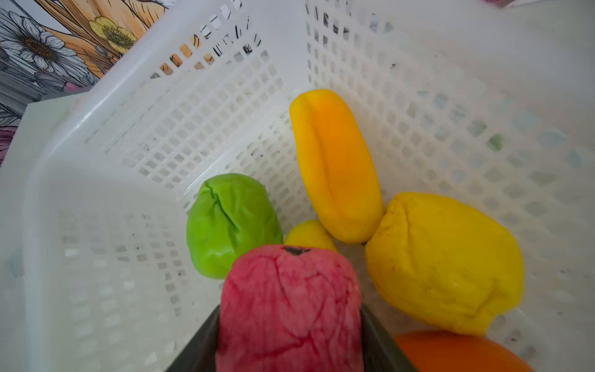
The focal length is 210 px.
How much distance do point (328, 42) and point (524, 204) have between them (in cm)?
15.1

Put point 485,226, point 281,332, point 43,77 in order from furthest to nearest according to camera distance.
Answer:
point 43,77 → point 485,226 → point 281,332

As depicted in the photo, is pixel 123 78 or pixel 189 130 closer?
pixel 123 78

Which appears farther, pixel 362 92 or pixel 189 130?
pixel 189 130

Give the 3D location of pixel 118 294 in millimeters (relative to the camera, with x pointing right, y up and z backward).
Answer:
(-122, -64, -147)

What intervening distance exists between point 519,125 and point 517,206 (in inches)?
1.66

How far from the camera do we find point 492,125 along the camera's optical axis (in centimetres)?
9.4

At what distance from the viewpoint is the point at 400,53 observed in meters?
0.11

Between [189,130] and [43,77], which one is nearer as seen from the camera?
[189,130]

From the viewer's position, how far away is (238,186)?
14.7 centimetres

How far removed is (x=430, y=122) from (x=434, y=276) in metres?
0.08

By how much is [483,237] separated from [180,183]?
9.96 inches

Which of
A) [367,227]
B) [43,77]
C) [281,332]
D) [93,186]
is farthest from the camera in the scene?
[43,77]

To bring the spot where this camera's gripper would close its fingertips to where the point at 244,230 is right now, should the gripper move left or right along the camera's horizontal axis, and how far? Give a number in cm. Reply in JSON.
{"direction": "left", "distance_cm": 3.0}

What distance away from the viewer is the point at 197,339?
2.89 inches

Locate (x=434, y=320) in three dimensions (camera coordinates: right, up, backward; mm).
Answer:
(70, -56, -102)

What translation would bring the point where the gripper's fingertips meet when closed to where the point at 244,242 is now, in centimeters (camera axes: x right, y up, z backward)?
(-2.9, 2.3, -4.0)

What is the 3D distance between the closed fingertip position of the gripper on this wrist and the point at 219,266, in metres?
0.07

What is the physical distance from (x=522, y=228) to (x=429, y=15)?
11.0cm

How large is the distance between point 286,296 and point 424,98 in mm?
120

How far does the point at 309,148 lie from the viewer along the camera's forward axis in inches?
6.04

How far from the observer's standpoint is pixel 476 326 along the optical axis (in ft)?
0.32

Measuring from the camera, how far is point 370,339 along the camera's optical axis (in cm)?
7.4

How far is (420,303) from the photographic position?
10.2cm

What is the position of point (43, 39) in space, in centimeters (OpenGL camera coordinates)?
(-38.9, 23.3, -32.8)

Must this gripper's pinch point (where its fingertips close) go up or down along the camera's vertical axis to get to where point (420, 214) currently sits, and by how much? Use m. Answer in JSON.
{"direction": "up", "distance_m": 0.042}

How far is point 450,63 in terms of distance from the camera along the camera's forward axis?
0.10 m
